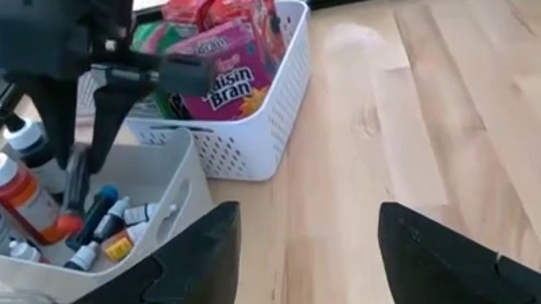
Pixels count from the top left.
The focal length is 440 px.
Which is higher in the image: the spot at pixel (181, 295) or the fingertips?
The fingertips
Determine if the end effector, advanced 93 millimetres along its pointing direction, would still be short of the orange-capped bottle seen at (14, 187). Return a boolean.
True
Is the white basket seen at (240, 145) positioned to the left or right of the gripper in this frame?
left
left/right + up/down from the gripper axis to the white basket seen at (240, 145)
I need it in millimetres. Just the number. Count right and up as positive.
[-39, -68]
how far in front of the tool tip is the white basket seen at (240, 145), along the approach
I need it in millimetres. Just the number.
252
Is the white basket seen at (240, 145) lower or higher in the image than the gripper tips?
Higher
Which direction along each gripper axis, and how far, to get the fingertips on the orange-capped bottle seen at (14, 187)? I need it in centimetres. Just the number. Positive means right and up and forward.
[-22.7, -9.8, 23.1]
